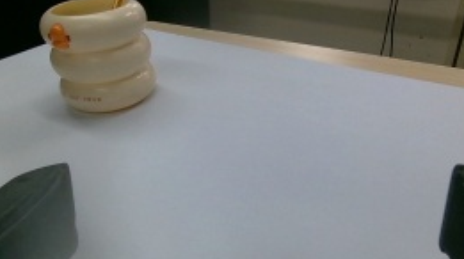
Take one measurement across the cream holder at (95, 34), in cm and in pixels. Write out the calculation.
True span ≈ 9.4 cm
Opposite edges: (52, 62), (149, 45)
Apparent span = √((149 − 52)² + (62 − 45)²) = 98 px
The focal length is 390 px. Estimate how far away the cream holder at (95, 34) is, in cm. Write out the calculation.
Distance from the camera = focal length × true span / apparent span = 390 × 9.4 / 98 = 37.4 cm
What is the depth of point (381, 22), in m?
1.41
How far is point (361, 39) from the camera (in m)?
1.49
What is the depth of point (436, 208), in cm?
25.2
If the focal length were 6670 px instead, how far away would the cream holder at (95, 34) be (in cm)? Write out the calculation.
Distance from the camera = focal length × true span / apparent span = 6670 × 9.4 / 98 = 639.8 cm
